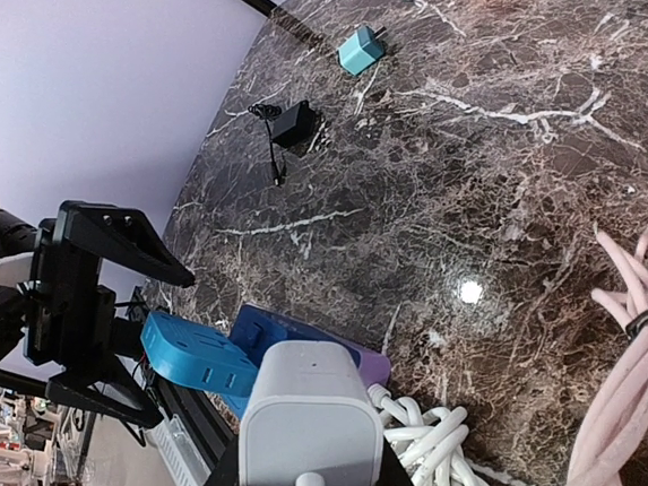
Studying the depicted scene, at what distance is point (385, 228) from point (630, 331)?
0.192m

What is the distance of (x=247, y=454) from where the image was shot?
6.6 centimetres

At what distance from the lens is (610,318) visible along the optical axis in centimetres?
15.6

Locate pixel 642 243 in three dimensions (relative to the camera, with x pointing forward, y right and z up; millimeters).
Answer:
(153, 164, 1)

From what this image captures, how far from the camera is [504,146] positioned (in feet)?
0.784

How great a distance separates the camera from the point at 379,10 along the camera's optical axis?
42.5cm

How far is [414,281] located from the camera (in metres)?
0.259

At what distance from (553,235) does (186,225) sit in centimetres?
58.1

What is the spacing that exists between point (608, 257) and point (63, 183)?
32.49 inches

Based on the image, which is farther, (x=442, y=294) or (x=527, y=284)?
(x=442, y=294)

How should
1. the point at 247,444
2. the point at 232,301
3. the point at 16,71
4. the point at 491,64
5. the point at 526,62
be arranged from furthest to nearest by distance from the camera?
the point at 16,71
the point at 232,301
the point at 491,64
the point at 526,62
the point at 247,444

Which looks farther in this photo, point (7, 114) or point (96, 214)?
point (7, 114)

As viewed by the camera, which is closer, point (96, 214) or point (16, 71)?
point (96, 214)

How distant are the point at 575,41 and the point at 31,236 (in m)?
0.428

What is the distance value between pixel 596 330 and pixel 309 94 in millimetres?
422

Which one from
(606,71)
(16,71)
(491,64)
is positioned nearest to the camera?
(606,71)

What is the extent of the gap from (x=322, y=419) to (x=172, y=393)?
0.482 metres

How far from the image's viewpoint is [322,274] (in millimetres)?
333

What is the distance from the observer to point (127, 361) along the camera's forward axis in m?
0.580

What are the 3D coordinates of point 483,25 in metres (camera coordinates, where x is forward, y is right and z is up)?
(0.288, 0.143, 0.193)

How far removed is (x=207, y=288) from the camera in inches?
19.32

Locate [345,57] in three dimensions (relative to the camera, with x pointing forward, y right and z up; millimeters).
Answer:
(391, 25, 203)

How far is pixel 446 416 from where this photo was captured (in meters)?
0.178
